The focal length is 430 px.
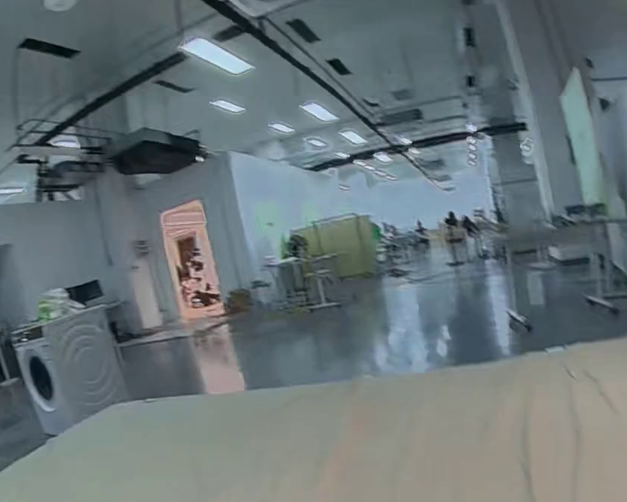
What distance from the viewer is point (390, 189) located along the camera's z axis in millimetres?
7749

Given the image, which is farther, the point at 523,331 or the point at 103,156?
the point at 103,156

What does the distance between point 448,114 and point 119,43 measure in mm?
5970

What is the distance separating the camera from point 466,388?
37.35 inches

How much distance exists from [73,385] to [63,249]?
5862 mm

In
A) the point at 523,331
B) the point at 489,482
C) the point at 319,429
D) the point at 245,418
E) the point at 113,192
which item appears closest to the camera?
the point at 489,482

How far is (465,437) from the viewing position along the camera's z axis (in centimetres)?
70.7

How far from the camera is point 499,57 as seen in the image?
672.8cm

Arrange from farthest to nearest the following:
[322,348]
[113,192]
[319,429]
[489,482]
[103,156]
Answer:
[113,192] → [103,156] → [322,348] → [319,429] → [489,482]

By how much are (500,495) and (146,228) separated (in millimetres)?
8803

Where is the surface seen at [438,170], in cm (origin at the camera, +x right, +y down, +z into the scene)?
(221.7, -152.2, 751.2)

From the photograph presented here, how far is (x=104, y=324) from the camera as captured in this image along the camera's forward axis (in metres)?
2.977

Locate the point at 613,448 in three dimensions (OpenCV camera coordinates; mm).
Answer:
(486, 301, 518)

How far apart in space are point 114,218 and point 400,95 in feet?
19.643

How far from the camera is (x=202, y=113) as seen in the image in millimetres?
8072

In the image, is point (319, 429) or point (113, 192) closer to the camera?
point (319, 429)

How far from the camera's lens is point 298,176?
8.236 metres

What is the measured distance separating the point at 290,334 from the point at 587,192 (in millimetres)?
3655

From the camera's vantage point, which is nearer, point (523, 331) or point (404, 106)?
point (523, 331)

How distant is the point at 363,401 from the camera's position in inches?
40.43

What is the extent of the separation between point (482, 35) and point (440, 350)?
6.209 metres

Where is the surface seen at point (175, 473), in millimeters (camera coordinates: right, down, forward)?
(-318, 469, 819)

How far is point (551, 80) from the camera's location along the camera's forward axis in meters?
5.346
